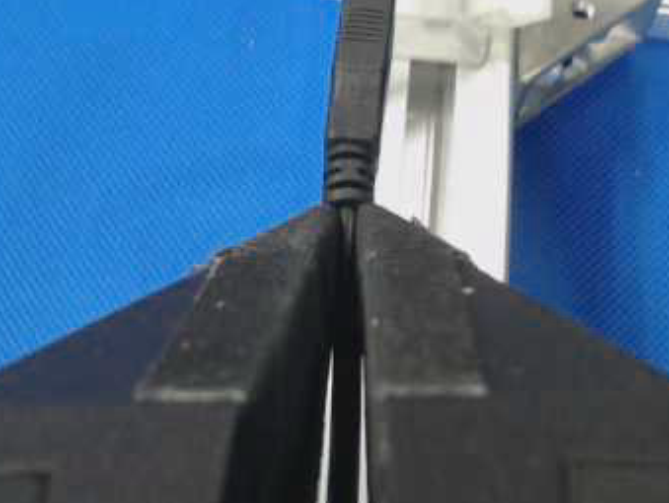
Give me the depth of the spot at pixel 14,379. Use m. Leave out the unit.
0.087
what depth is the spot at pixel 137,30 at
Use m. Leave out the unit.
0.262
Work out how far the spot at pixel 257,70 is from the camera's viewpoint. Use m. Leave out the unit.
0.258
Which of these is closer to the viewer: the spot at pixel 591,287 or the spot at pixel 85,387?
spot at pixel 85,387
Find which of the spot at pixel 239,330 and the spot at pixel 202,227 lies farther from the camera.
spot at pixel 202,227
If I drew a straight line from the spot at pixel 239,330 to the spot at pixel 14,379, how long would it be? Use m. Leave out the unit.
0.020
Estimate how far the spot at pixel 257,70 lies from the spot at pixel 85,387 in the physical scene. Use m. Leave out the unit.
0.179
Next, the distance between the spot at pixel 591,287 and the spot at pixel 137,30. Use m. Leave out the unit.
0.105
